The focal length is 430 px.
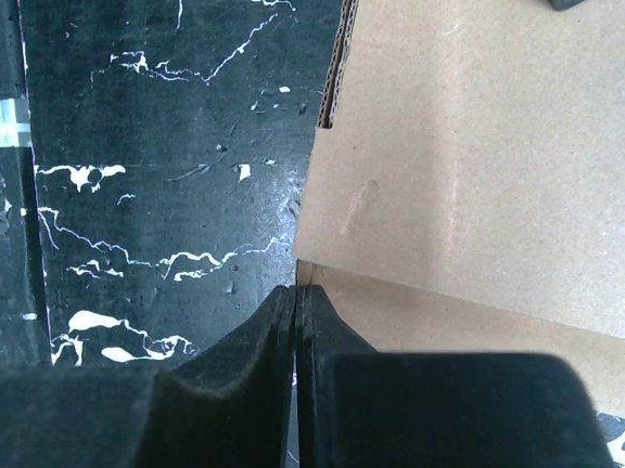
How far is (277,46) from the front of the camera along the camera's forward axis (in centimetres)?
15.8

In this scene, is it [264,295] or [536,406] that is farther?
[264,295]

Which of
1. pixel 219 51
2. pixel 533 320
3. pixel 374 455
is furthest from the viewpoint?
pixel 219 51

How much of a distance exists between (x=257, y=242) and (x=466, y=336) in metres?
0.084

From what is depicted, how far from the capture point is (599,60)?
0.365 ft

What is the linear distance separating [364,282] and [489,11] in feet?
0.291

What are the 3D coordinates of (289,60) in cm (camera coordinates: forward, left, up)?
(15.8, 0.9, 6.4)

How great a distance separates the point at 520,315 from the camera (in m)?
0.134

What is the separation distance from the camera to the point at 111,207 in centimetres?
18.0

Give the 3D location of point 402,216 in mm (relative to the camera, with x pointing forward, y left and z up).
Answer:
(125, -26, 5)

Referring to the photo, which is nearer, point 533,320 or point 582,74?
point 582,74

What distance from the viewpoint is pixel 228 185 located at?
16.8 cm

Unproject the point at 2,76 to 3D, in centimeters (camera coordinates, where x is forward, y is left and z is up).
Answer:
(18.7, 13.4, 6.8)

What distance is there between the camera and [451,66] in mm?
119

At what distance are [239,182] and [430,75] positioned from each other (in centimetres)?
8.1

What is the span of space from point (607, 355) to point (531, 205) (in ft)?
0.188

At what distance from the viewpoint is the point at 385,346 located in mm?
146

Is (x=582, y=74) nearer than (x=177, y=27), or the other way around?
(x=582, y=74)

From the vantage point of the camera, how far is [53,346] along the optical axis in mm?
195

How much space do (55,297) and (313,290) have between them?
130 millimetres

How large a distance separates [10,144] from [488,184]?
19.8 centimetres

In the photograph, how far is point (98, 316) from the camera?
188mm

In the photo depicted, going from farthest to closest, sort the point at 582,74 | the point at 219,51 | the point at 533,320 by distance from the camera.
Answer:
the point at 219,51 > the point at 533,320 > the point at 582,74
